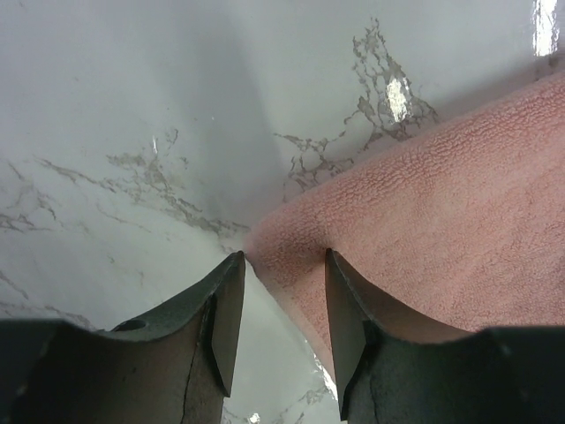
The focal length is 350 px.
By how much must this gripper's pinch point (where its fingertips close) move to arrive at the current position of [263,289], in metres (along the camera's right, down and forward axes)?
(-0.011, 0.021, 0.033)

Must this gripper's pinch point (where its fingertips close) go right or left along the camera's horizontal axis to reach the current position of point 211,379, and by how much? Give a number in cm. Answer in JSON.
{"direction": "left", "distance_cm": 1.7}

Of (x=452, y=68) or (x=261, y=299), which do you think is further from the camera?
(x=261, y=299)

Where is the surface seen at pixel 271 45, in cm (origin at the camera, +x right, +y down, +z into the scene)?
(-0.6, -6.3, 13.0)

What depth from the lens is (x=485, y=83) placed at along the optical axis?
13.9 centimetres

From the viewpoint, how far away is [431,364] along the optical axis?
0.046m

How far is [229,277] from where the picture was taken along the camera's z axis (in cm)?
10.8

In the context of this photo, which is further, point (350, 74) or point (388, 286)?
point (388, 286)

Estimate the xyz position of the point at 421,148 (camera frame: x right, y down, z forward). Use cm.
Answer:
(5.3, -2.6, 13.7)

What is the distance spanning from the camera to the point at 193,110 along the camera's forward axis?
0.457 ft

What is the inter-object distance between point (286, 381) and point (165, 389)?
174 millimetres

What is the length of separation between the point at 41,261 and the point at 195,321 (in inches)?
5.36

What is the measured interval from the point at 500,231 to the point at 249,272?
121 millimetres

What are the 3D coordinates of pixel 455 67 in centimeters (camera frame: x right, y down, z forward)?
(6.6, -5.8, 13.6)

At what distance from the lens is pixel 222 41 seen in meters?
0.128

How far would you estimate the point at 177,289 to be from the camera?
179mm

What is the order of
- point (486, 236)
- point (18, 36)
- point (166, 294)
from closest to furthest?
1. point (18, 36)
2. point (486, 236)
3. point (166, 294)

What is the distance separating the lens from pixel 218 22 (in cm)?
12.6

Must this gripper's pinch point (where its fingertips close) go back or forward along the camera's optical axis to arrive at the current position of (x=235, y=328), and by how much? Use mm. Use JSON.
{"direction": "back", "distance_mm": 32}

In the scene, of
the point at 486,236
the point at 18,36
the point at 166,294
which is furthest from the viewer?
the point at 166,294

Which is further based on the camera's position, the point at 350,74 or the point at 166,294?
the point at 166,294

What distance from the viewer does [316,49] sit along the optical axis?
5.15 inches

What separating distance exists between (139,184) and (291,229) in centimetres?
7.0

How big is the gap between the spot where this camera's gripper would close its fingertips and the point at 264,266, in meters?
0.009

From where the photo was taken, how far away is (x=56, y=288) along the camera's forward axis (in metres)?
0.176

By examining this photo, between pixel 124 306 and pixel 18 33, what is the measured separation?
129 millimetres

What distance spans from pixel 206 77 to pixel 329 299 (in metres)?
0.098
